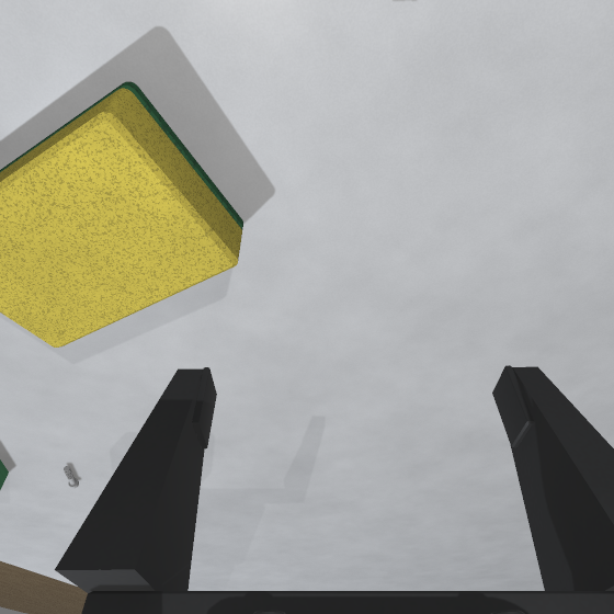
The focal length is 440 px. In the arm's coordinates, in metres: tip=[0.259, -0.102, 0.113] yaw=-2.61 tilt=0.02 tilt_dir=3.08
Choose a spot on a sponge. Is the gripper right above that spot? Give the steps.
Sponge: at (107, 222)
Spot straight below the gripper: (330, 166)
Offset right in the image ≈ -0.086 m
Offset up in the image ≈ -0.004 m
Image right, in the arm's axes = (cos(yaw), sin(yaw)) = (cos(-2.61), sin(-2.61)) = (-0.862, -0.507)
Image up, in the arm's axes = (-sin(yaw), cos(yaw)) = (0.507, -0.862)
Move = offset right * image right + offset up * image up = -0.086 * (-0.862, -0.507) + (-0.004) * (0.507, -0.862) = (0.072, 0.047) m
Target = tip + move = (0.259, -0.102) + (0.072, 0.047) = (0.331, -0.055) m
Distance to move = sqrt(0.072^2 + 0.047^2) = 0.086 m
Lined up (within 0.02 m)? 0.086 >= 0.02, so no
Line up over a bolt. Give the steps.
Bolt: at (70, 477)
Spot straight below the gripper: (330, 166)
Offset right in the image ≈ -0.217 m
Offset up in the image ≈ -0.281 m
Image right, in the arm's axes = (cos(yaw), sin(yaw)) = (cos(-2.61), sin(-2.61)) = (-0.862, -0.507)
Image up, in the arm's axes = (-sin(yaw), cos(yaw)) = (0.507, -0.862)
Move = offset right * image right + offset up * image up = -0.217 * (-0.862, -0.507) + (-0.281) * (0.507, -0.862) = (0.045, 0.352) m
Target = tip + move = (0.259, -0.102) + (0.045, 0.352) = (0.304, 0.250) m
Distance to move = sqrt(0.045^2 + 0.352^2) = 0.355 m
Lined up before the move (within 0.02 m)? 0.355 >= 0.02, so no
